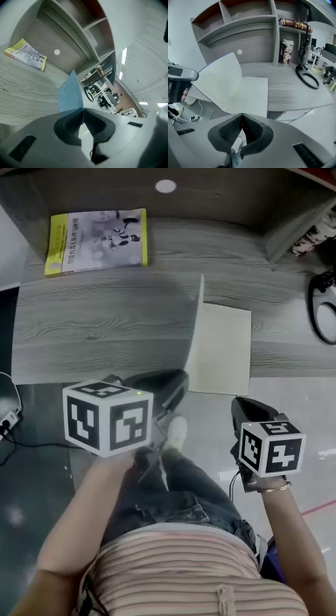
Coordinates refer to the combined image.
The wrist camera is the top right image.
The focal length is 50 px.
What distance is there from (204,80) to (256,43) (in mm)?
472

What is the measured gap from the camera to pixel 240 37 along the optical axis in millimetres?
371

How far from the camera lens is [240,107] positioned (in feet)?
0.565

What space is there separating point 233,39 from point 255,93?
49.4cm

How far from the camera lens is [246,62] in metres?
0.516

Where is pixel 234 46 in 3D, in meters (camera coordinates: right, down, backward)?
(-0.147, -0.350, -0.424)

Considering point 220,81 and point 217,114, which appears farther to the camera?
point 217,114

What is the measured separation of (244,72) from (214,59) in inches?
17.01

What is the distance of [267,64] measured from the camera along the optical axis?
17.29 inches

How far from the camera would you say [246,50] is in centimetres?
44.7

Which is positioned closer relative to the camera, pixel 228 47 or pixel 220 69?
pixel 220 69

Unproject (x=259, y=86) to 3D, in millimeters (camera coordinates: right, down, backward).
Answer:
(31, 12, -240)

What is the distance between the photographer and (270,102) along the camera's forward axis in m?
0.183

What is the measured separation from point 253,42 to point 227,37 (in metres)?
0.238

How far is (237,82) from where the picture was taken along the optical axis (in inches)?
10.29

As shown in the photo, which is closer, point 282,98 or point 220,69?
point 220,69

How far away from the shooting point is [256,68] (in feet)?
1.289
